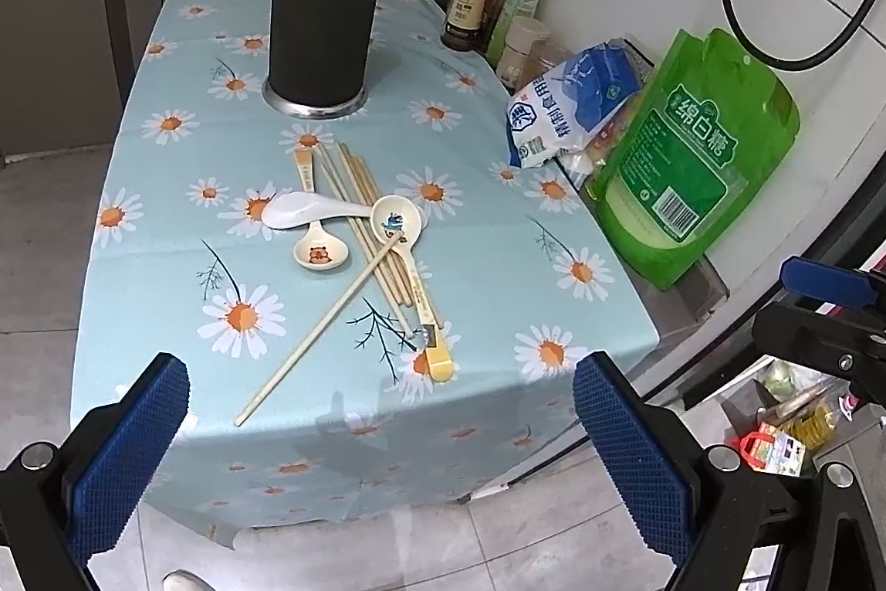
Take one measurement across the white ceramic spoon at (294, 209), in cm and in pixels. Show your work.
Physical span ~ 7.3 cm
Opposite edges: (261, 215), (347, 201)
Span in pixels = sqrt((347 - 261)**2 + (215 - 201)**2) = 87 px
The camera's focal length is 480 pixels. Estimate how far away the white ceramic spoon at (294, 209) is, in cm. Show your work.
Depth = focal length * physical span / span in pixels = 480 * 7.3 / 87 = 40.3 cm
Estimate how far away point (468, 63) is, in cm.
63.9
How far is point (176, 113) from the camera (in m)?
0.472
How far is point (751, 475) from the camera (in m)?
0.057
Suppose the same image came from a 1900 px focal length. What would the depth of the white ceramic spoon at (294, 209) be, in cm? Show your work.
Depth = focal length * physical span / span in pixels = 1900 * 7.3 / 87 = 159.4 cm
